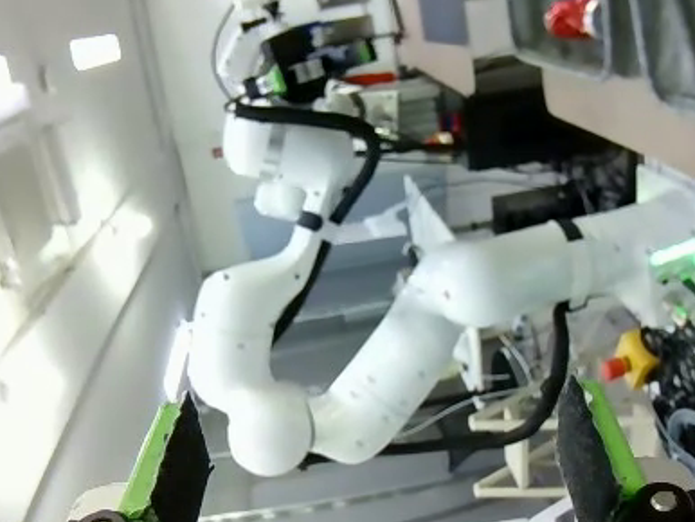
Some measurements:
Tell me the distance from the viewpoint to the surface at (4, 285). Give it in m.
2.53 m
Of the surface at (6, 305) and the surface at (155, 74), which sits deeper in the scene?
The surface at (155, 74)
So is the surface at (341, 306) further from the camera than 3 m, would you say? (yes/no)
Yes
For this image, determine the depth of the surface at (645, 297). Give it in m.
0.87 m
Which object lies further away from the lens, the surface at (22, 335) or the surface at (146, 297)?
The surface at (146, 297)
